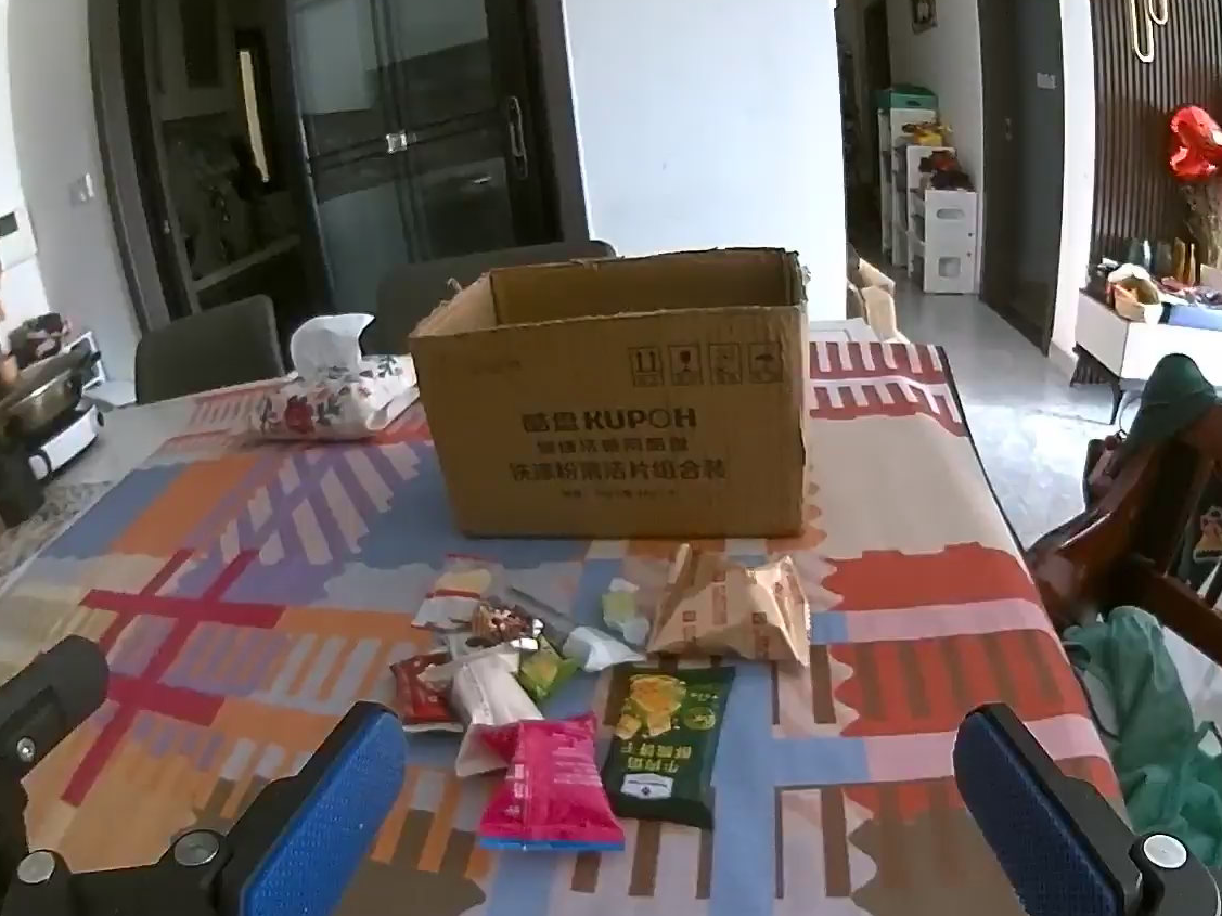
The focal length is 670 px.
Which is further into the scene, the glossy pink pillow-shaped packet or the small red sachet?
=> The small red sachet.
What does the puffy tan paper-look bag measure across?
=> 4.6 cm
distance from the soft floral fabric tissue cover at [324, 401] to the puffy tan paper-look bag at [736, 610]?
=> About 49.1 cm, straight-line.
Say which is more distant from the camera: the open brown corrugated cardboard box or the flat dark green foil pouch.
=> The open brown corrugated cardboard box lies farther out.
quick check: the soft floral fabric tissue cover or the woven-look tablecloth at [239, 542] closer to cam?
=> I'd say the woven-look tablecloth.
